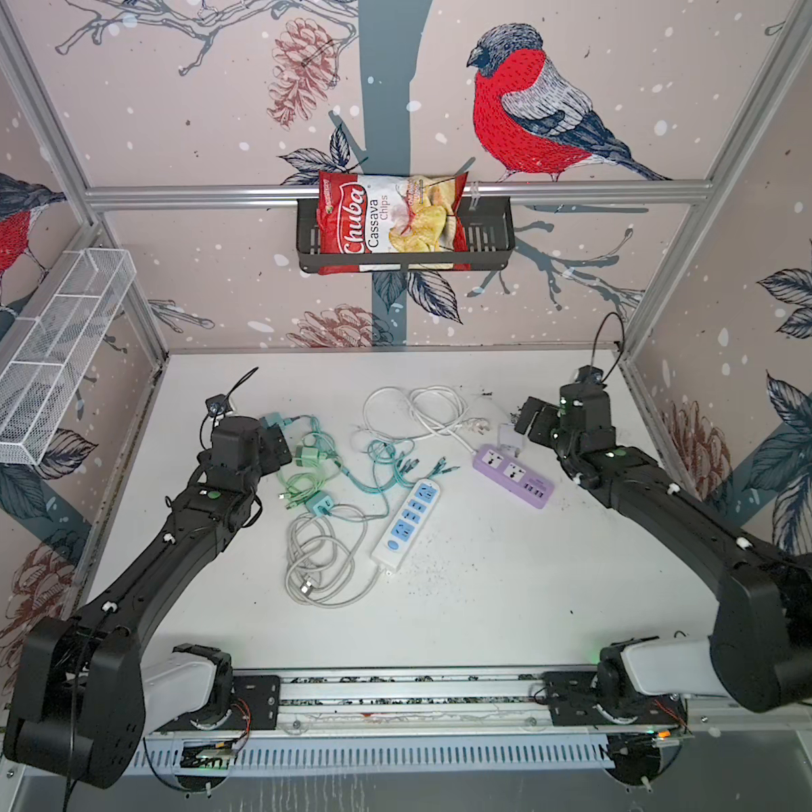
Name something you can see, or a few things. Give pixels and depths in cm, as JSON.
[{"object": "white power strip cord", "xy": [428, 411], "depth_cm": 111.1}]
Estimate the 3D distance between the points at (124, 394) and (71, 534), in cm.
36.4
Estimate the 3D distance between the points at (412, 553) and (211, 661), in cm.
39.0
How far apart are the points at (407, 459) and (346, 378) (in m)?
0.35
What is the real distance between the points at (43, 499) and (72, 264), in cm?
41.7
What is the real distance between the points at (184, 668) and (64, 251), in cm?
76.2
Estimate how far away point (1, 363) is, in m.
0.72
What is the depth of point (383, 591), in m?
0.85
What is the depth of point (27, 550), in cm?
81.6
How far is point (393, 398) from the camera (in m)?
1.14
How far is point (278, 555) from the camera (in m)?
0.90
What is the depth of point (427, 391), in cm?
115.2
